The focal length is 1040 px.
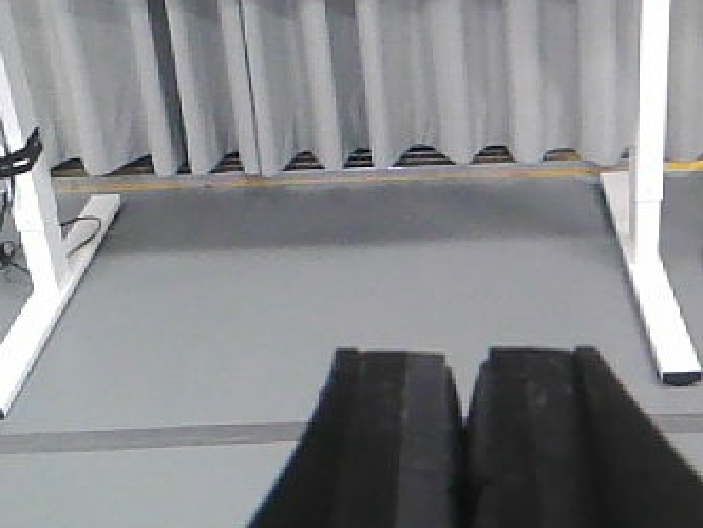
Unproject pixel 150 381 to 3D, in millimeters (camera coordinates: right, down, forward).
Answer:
(-313, 181, 1734)

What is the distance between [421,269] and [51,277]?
2.129 ft

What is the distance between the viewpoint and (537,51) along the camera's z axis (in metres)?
2.084

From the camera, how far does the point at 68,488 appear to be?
1540mm

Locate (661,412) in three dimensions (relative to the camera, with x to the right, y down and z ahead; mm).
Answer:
(457, 221, 1536)

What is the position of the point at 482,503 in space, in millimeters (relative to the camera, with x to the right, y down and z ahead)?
(12, 21, 95)

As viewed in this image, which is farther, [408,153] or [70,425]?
[408,153]

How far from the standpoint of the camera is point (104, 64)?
2.213 meters

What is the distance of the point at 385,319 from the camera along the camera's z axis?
1816 millimetres

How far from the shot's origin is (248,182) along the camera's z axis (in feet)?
7.497

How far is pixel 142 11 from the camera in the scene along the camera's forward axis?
2094 mm

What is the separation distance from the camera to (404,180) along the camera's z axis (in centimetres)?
225.1

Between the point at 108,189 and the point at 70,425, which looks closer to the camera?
the point at 70,425

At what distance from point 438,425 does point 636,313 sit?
5.687 ft

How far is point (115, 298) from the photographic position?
6.395 feet

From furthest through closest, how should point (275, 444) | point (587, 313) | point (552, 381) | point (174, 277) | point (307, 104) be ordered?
point (307, 104) → point (174, 277) → point (587, 313) → point (275, 444) → point (552, 381)

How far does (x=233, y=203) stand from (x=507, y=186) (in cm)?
57.8

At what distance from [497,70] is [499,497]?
212.4cm

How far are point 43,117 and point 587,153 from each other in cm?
116.7

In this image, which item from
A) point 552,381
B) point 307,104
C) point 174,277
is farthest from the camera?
point 307,104

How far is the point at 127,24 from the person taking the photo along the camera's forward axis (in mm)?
2147

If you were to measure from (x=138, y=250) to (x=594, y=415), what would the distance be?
203.1 centimetres

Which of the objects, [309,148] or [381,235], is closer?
[381,235]
